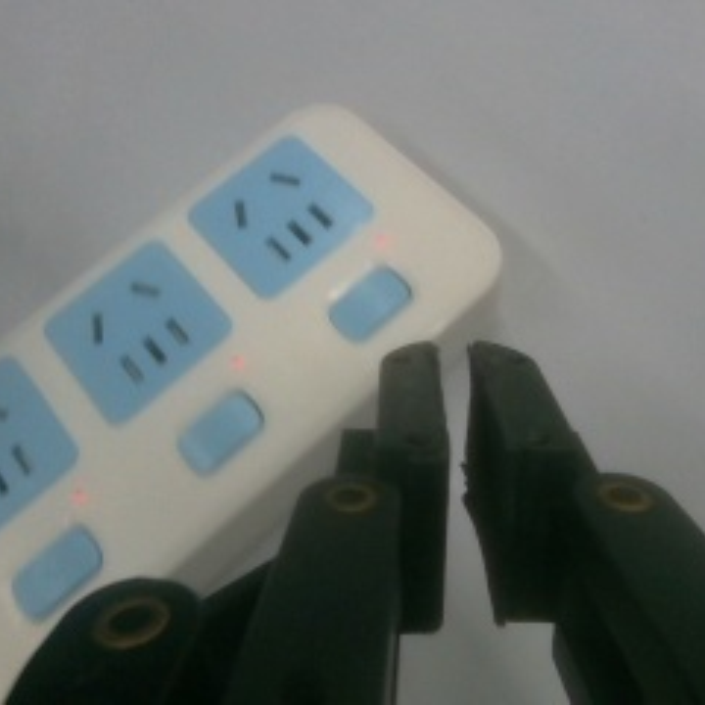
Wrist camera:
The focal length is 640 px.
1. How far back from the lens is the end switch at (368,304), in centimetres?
The depth is 14.2 cm.
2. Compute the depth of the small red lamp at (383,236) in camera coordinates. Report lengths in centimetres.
Looks like 14.8 cm.
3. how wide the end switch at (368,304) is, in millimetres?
Somewhere near 12 mm.
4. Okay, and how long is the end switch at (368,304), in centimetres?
It's about 1.8 cm long.
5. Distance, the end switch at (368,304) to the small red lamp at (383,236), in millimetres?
Estimated: 17 mm.
